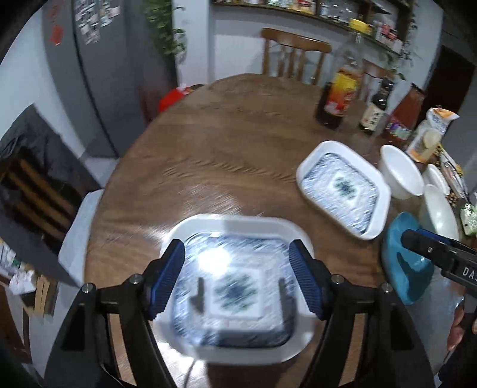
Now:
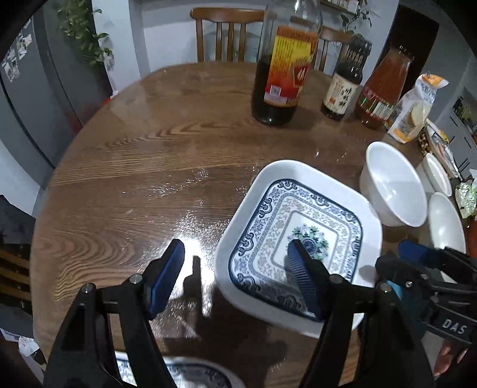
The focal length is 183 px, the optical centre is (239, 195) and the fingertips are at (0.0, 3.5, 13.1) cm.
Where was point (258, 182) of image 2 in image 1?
[316, 151]
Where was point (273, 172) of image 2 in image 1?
[326, 146]
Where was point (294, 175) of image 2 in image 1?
[338, 152]
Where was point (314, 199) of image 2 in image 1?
[349, 167]
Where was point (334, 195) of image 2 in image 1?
[362, 168]
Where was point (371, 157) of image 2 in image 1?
[385, 152]
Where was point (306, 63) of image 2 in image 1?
[352, 91]
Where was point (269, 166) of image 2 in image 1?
[324, 142]
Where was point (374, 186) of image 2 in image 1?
[387, 168]
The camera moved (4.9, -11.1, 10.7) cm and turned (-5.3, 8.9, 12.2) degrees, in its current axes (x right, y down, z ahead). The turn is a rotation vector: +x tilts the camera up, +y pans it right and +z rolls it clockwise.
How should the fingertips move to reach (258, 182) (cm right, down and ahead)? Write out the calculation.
Same point in image 1: (316, 151)
Lens distortion: too large to triangulate
Depth by eye: about 17.4 cm
Right of the camera = (x - centre x) * depth / focal length = (258 - 239) * 17.4 / 183 = 1.8 cm
Down from the camera = (y - centre y) * depth / focal length = (182 - 195) * 17.4 / 183 = -1.2 cm
From the fingertips = (right, down, depth) - fingertips = (1.8, -1.2, 17.4) - (0.0, 3.5, 13.1) = (1.8, -4.7, 4.3) cm
Between the fingers? no
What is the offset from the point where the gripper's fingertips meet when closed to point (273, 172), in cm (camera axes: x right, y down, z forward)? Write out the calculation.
Same point in image 1: (326, 146)
Lens distortion: too large to triangulate
Depth by eye: about 18.2 cm
Right of the camera = (x - centre x) * depth / focal length = (273 - 239) * 18.2 / 183 = 3.4 cm
Down from the camera = (y - centre y) * depth / focal length = (172 - 195) * 18.2 / 183 = -2.3 cm
From the fingertips = (right, down, depth) - fingertips = (3.4, -2.3, 18.2) - (0.0, 3.5, 13.1) = (3.4, -5.8, 5.1) cm
Between the fingers? no
